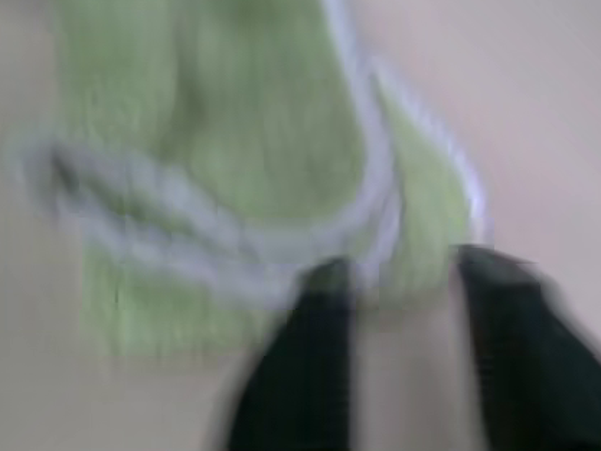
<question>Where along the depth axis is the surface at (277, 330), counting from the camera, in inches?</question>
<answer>3.0 inches</answer>
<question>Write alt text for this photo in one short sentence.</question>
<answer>A blurry close-up of a folded green cloth with pale edging on a pale surface, with two dark gripper fingers in front.</answer>
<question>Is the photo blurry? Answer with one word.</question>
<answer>Yes</answer>
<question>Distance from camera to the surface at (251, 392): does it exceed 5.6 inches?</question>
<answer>No</answer>
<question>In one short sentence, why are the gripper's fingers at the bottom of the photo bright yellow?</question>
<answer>The gripper's fingers are not bright yellow; they are black or very dark.</answer>
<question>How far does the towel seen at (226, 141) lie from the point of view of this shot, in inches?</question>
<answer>6.8 inches</answer>
